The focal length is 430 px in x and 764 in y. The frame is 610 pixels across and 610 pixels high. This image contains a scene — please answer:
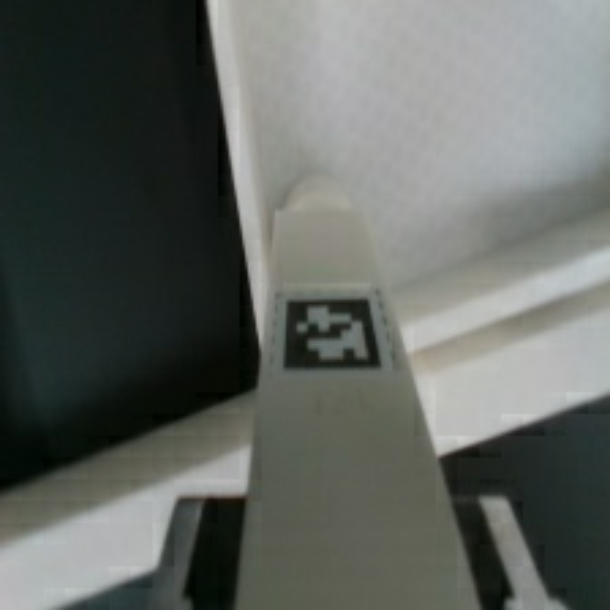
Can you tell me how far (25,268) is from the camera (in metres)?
0.18

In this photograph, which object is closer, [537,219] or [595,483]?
[537,219]

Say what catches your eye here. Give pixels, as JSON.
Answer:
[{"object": "leg", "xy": [341, 437]}]

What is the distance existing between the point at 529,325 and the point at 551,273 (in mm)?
16

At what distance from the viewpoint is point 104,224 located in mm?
180

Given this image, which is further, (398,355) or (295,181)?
(295,181)

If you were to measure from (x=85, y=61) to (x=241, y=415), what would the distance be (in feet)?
0.33

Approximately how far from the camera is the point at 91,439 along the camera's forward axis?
19.7cm

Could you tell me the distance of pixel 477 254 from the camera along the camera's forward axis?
185mm

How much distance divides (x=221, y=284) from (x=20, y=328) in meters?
0.09

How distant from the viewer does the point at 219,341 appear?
0.623 feet

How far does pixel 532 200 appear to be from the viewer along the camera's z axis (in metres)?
0.18

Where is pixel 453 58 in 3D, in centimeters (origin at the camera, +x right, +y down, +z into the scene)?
(5.7, -5.4, 17.0)

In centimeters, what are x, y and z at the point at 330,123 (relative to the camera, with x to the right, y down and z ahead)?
(0.9, -4.0, 17.4)

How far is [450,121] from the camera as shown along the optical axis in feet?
0.57

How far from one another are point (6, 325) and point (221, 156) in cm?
10.4

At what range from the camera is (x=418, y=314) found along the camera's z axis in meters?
0.17

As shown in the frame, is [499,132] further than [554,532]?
No
